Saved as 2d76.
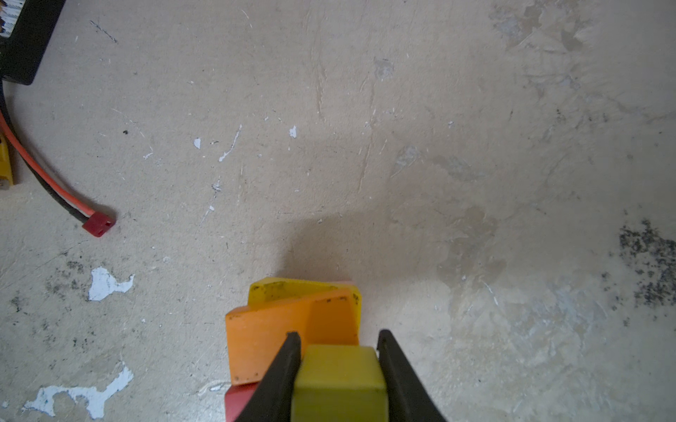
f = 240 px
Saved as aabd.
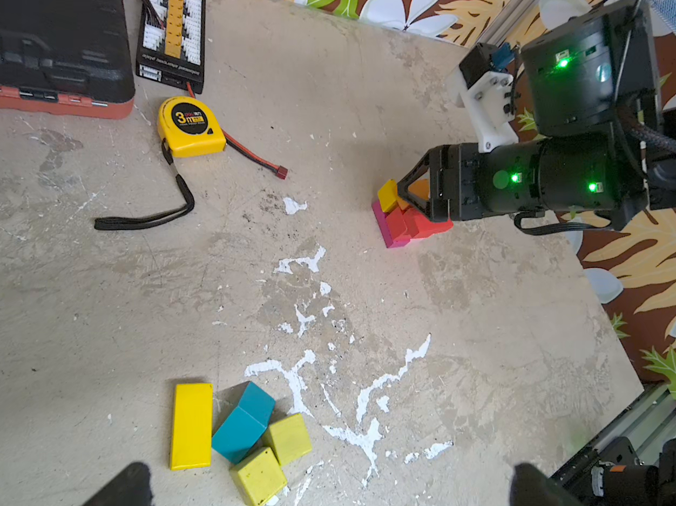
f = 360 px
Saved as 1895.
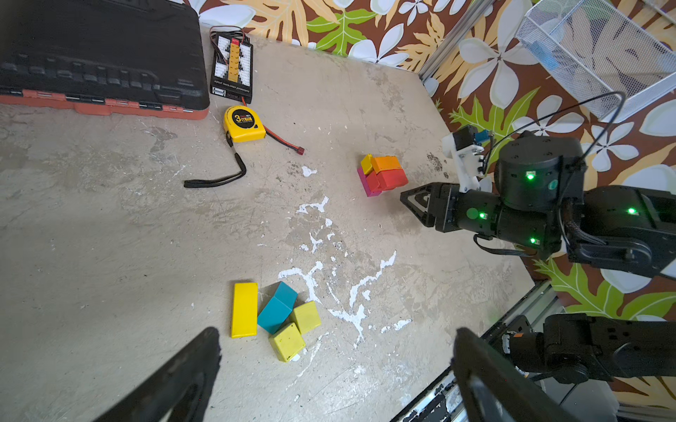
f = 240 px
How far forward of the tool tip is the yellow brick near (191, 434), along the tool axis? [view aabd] 0.139 meters forward.
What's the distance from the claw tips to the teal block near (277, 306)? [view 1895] About 0.228 meters from the teal block near (277, 306).
